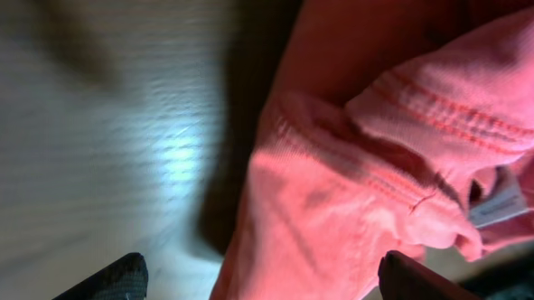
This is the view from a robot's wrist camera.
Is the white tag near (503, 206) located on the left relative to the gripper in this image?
No
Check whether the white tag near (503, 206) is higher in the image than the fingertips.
Yes.
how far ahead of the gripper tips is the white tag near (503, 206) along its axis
49 millimeters forward.
